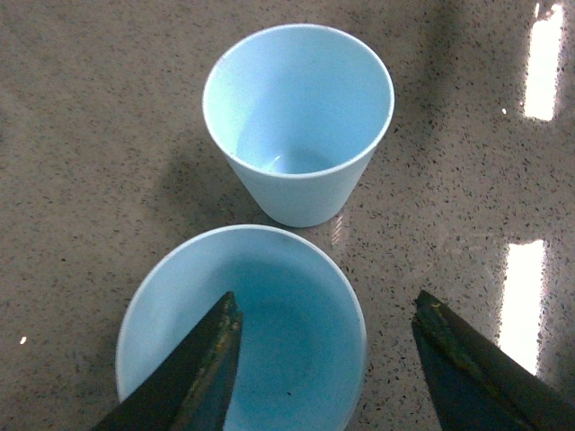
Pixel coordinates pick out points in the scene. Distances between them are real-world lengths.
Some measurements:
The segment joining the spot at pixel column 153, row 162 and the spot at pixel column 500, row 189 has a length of 22 cm.
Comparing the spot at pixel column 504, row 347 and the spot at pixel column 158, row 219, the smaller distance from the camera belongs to the spot at pixel column 504, row 347.
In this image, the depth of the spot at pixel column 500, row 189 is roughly 21 cm.
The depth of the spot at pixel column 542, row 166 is 22 cm.
